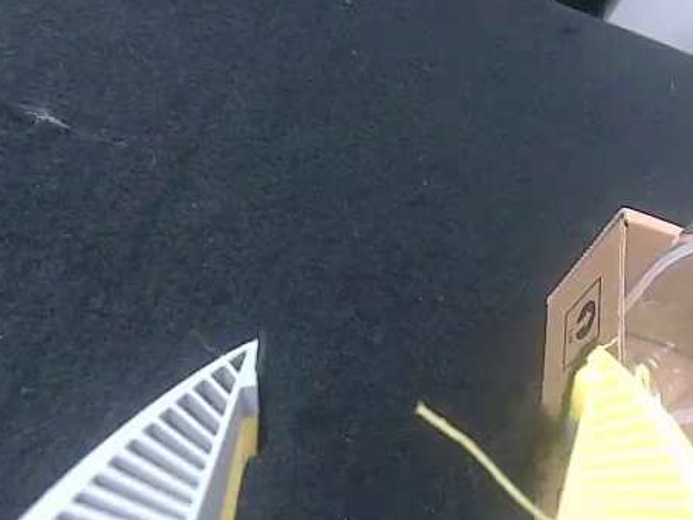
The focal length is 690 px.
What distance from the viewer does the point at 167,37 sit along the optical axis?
27.9 centimetres

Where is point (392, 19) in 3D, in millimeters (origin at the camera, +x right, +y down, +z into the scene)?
(22, -113, 328)

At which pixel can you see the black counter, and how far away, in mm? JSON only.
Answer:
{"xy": [178, 132], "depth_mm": 253}

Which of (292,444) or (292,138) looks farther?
(292,138)

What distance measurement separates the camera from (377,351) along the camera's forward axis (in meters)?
0.222

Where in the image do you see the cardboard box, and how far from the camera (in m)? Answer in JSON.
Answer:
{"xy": [608, 259], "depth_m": 0.205}

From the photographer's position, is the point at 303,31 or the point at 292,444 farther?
the point at 303,31

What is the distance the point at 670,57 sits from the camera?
14.50 inches

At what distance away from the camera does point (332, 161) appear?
265mm

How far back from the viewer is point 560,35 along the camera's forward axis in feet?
1.167

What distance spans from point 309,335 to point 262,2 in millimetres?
167

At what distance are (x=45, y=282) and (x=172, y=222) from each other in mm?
44

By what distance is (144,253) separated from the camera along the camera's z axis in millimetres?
221

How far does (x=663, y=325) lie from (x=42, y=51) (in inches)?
9.18

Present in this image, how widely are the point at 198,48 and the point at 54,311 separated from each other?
130 mm

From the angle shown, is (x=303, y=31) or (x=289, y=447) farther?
(x=303, y=31)

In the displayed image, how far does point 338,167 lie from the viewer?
264 mm

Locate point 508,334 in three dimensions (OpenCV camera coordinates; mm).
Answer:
(56, 25, 239)

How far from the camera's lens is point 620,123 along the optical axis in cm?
32.4
